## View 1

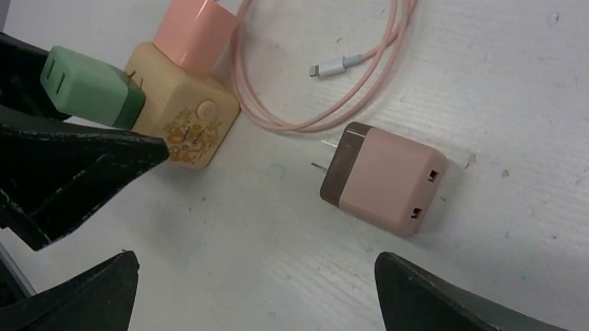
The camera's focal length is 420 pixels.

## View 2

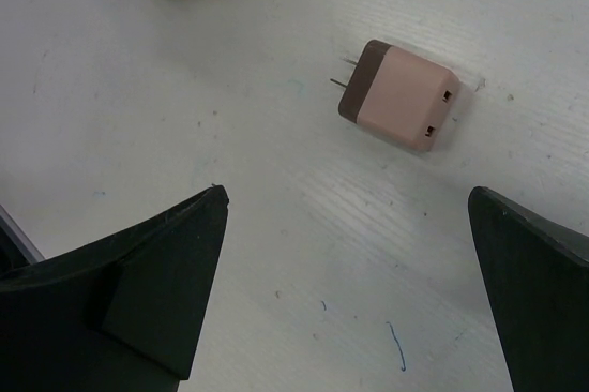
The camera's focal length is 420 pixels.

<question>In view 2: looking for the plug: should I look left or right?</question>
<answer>right</answer>
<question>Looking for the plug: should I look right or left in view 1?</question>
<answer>right</answer>
